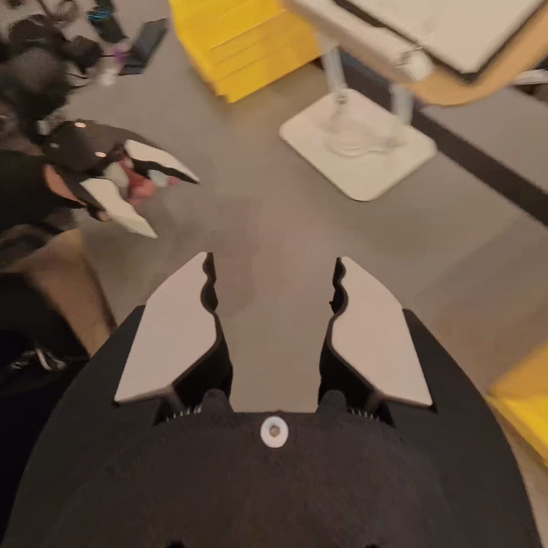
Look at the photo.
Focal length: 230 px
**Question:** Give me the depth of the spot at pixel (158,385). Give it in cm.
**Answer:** approx. 6.2cm

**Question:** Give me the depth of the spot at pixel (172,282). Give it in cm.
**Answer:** approx. 10.0cm

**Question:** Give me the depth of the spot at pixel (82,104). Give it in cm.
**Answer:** approx. 56.7cm

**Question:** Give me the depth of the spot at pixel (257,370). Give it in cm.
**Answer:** approx. 30.0cm

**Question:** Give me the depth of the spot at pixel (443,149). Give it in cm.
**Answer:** approx. 37.2cm

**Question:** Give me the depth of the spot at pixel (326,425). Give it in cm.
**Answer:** approx. 5.0cm

